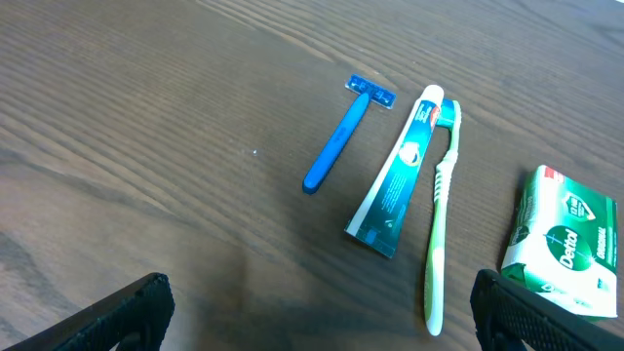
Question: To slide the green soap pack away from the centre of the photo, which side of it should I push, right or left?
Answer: Left

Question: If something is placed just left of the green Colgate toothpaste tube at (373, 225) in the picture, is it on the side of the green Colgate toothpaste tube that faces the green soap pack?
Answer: No

